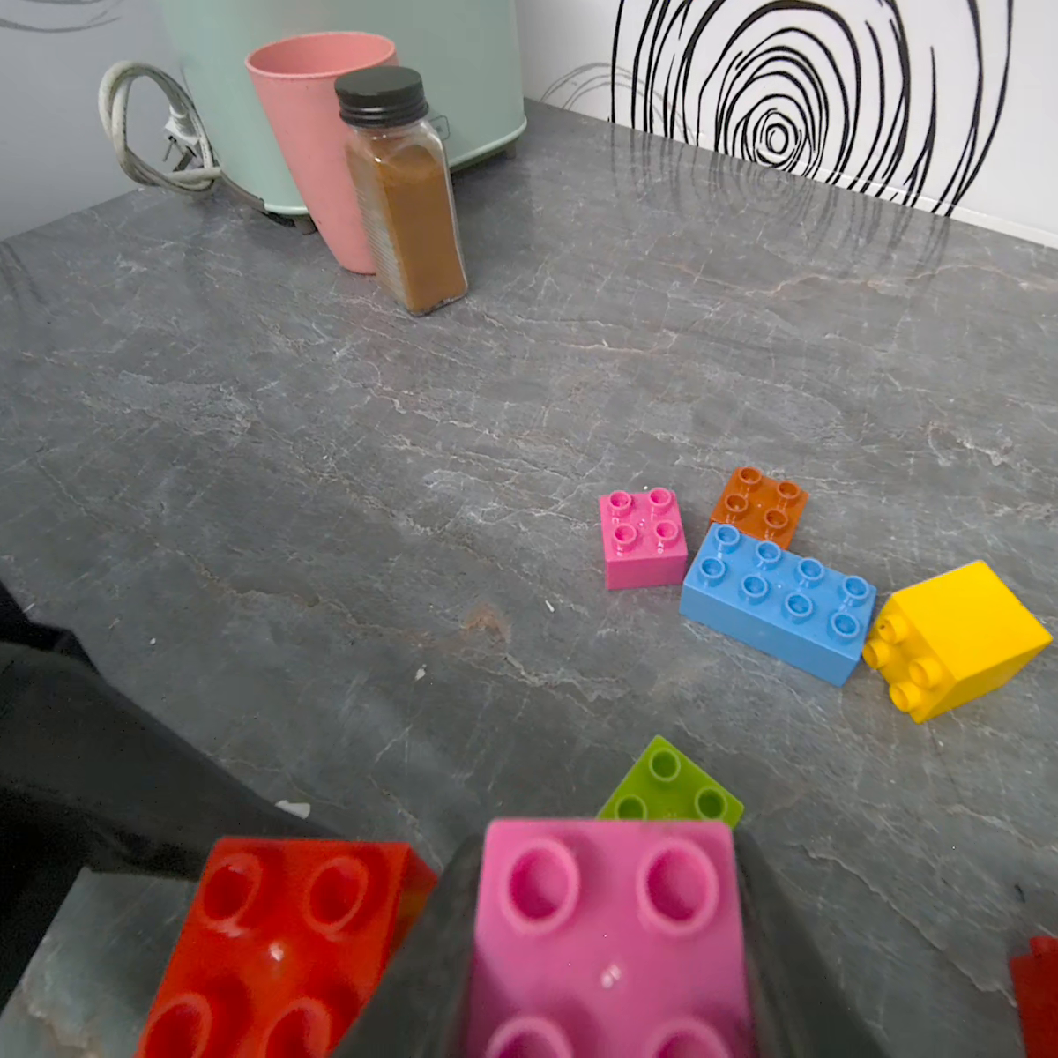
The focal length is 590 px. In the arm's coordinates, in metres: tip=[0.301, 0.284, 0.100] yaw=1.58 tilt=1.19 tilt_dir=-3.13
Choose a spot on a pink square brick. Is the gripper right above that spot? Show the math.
Pink square brick: pixel (606, 923)
Spot straight below the gripper: (607, 864)
Error right in the image ~ 0.000 m
Error up in the image ~ -0.012 m
Image right, in the arm's axes = (cos(yaw), sin(yaw)) = (cos(1.58), sin(1.58)) = (-0.009, 1.000)
Image up, in the arm's axes = (-sin(yaw), cos(yaw)) = (-1.000, -0.009)
Move = error right * image right + error up * image up = 0.000 * (-0.009, 1.000) + (-0.012) * (-1.000, -0.009) = (0.012, 0.000) m
Target = tip + move = (0.301, 0.284) + (0.012, 0.000) = (0.313, 0.284) m
Distance to move = sqrt(0.012**2 + 0.000**2) = 0.012 m
Lined up (within 0.02 m)? 0.012 < 0.02, so yes
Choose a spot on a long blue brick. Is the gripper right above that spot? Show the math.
Long blue brick: pixel (800, 611)
Spot straight below the gripper: (607, 864)
Error right in the image ~ 0.067 m
Error up in the image ~ 0.092 m
Image right, in the arm's axes = (cos(yaw), sin(yaw)) = (cos(1.58), sin(1.58)) = (-0.009, 1.000)
Image up, in the arm's axes = (-sin(yaw), cos(yaw)) = (-1.000, -0.009)
Move = error right * image right + error up * image up = 0.067 * (-0.009, 1.000) + 0.092 * (-1.000, -0.009) = (-0.093, 0.066) m
Target = tip + move = (0.301, 0.284) + (-0.093, 0.066) = (0.208, 0.350) m
Distance to move = sqrt((-0.093)**2 + 0.066**2) = 0.114 m
Lined up (within 0.02 m)? 0.114 >= 0.02, so no
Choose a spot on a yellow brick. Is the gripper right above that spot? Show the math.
Yellow brick: pixel (952, 637)
Spot straight below the gripper: (607, 864)
Error right in the image ~ 0.110 m
Error up in the image ~ 0.076 m
Image right, in the arm's axes = (cos(yaw), sin(yaw)) = (cos(1.58), sin(1.58)) = (-0.009, 1.000)
Image up, in the arm's axes = (-sin(yaw), cos(yaw)) = (-1.000, -0.009)
Move = error right * image right + error up * image up = 0.110 * (-0.009, 1.000) + 0.076 * (-1.000, -0.009) = (-0.077, 0.109) m
Target = tip + move = (0.301, 0.284) + (-0.077, 0.109) = (0.224, 0.393) m
Distance to move = sqrt((-0.077)**2 + 0.109**2) = 0.133 m
Lined up (within 0.02 m)? 0.133 >= 0.02, so no
